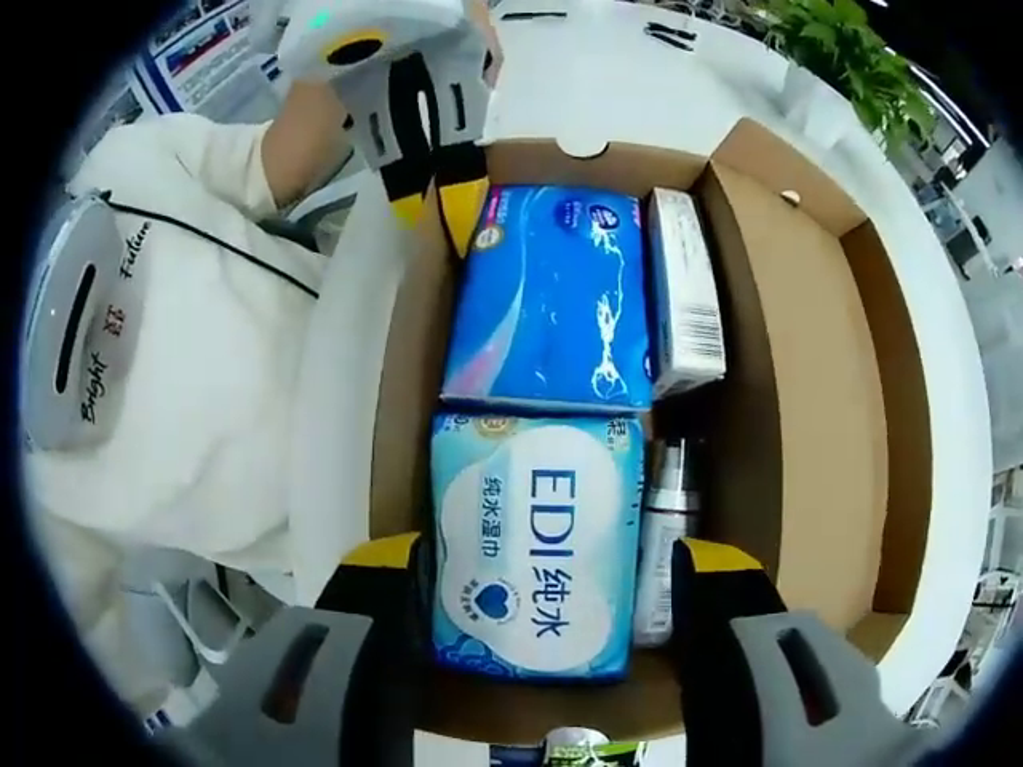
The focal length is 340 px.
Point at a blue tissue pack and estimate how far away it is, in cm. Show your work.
Location: (552, 294)
Edge pixels: (458, 296), (648, 303)
Apparent span = sqrt((648 - 458)^2 + (303 - 296)^2) = 190 px
Physical span: about 9.7 cm
Depth = focal length * physical span / apparent span = 340 * 9.7 / 190 = 17.4 cm
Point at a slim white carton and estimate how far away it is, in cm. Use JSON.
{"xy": [684, 288], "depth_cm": 15.2}
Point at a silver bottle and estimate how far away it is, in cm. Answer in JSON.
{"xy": [664, 528], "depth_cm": 15.7}
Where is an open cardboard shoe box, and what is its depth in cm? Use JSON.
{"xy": [800, 320], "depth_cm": 12.7}
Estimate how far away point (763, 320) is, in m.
0.121
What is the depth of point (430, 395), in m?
0.163
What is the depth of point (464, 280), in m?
0.168
